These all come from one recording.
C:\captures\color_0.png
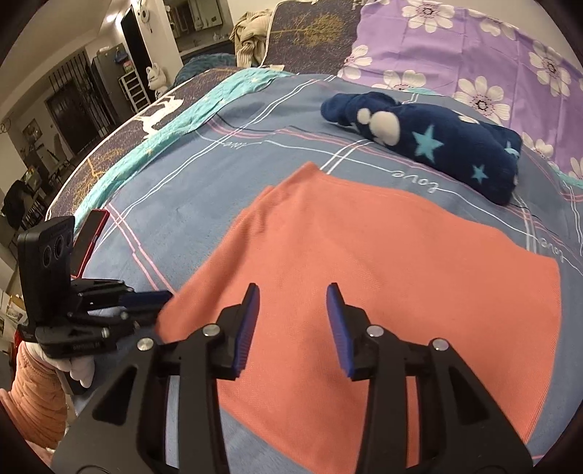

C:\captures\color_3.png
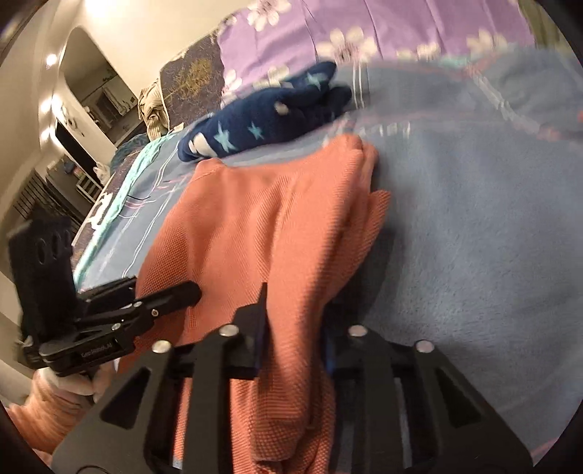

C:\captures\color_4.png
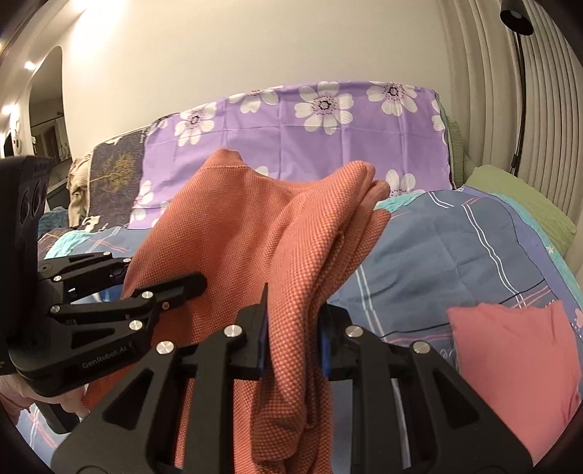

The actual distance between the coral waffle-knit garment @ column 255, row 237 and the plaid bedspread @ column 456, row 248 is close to 45.2 centimetres.
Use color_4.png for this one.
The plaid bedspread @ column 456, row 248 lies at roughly 39.5 centimetres from the camera.
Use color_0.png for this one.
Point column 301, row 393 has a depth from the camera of 13.6 centimetres.
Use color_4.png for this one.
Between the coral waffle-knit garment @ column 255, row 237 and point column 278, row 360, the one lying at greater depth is the coral waffle-knit garment @ column 255, row 237.
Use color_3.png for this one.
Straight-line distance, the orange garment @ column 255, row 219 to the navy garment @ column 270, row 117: 17.9 centimetres.
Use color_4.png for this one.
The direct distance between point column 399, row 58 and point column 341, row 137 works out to 63.4 centimetres.
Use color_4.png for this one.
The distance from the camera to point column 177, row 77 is 88.4 centimetres.
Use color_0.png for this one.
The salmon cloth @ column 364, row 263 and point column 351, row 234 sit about 3.5 centimetres from each other.
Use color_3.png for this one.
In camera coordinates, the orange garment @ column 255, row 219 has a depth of 14.7 centimetres.
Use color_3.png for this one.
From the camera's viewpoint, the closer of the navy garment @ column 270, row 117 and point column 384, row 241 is point column 384, row 241.
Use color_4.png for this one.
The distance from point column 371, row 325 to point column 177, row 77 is 135.7 centimetres.
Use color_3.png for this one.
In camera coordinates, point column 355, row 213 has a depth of 10.6 centimetres.
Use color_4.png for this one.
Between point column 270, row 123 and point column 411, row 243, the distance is 71.0 centimetres.
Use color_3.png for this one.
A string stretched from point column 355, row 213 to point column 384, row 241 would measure 4.2 centimetres.
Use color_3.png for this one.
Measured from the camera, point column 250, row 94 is 29.8 centimetres away.
